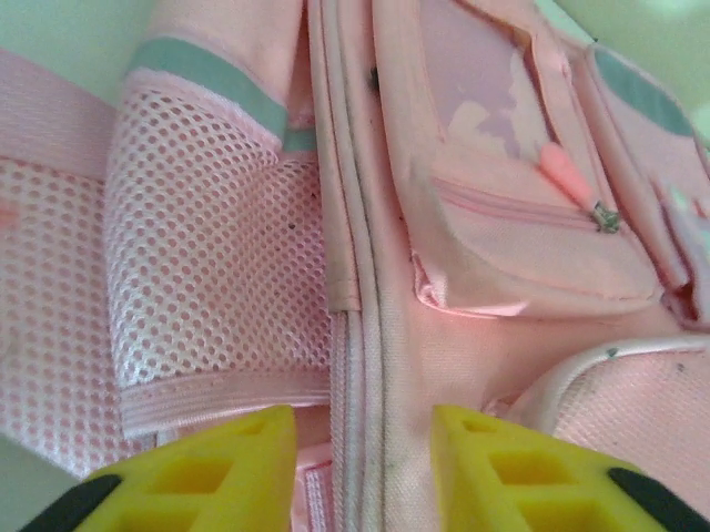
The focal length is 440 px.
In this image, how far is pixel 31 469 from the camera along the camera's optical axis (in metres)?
0.111

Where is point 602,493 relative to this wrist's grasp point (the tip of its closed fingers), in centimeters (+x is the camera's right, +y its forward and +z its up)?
(3.2, -3.6, 0.4)

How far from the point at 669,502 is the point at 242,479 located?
0.189ft

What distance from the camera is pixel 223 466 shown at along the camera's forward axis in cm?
7.1

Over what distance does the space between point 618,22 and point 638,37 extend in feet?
0.103

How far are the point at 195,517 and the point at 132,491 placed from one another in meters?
0.010

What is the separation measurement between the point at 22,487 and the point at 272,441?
0.271ft

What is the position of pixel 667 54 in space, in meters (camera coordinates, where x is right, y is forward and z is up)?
(0.315, 0.436, 0.213)

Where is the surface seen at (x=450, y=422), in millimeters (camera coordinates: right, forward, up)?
(18, 80, -29)

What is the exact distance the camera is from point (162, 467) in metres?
0.067

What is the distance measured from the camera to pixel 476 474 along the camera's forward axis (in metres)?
0.063

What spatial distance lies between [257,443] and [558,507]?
0.047 m

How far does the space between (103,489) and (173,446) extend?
1.3 centimetres

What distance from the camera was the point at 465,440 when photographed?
0.241 feet

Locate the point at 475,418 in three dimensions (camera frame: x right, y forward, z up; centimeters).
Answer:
(2.3, 8.2, -2.9)

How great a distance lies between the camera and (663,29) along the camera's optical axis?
0.408m

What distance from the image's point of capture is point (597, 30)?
0.411 metres

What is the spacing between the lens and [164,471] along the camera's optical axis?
0.067 meters

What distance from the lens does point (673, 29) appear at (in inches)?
16.10
